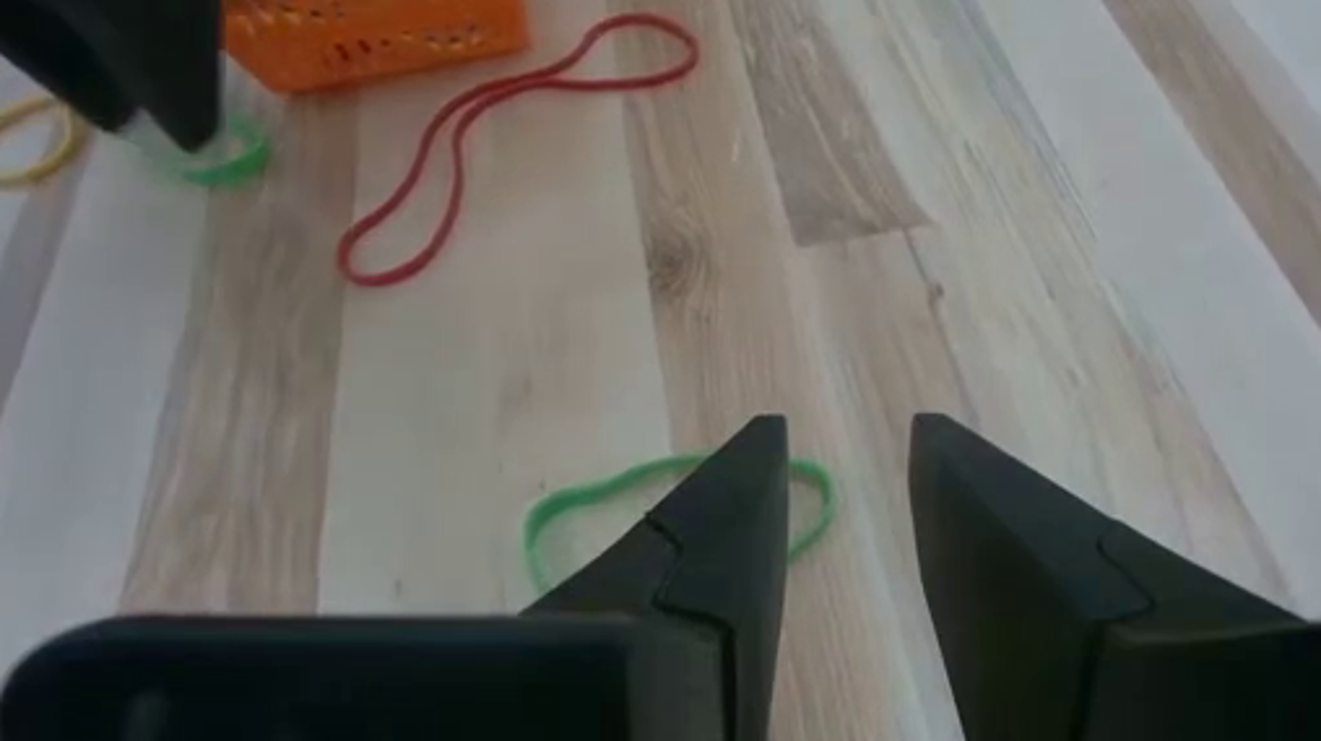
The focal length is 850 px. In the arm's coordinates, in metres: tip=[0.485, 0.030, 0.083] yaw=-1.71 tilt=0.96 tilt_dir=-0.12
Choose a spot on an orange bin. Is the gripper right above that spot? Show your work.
Orange bin: at (399, 1)
Where the gripper would land: (831, 631)
Gap right in the image ≈ -0.135 m
Gap up in the image ≈ 0.189 m
Image right, in the arm's axes = (cos(yaw), sin(yaw)) = (cos(-1.71), sin(-1.71)) = (-0.139, -0.990)
Image up, in the arm's axes = (-sin(yaw), cos(yaw)) = (0.990, -0.139)
Move = gap right × image right + gap up × image up = -0.135 × (-0.139, -0.990) + 0.189 × (0.990, -0.139) = (0.206, 0.107) m
Target = tip + move = (0.485, 0.030) + (0.206, 0.107) = (0.691, 0.137) m
Distance to move = √(0.206² + 0.107²) = 0.232 m
Lined up (within 0.02 m)? 0.232 ≥ 0.02, so no
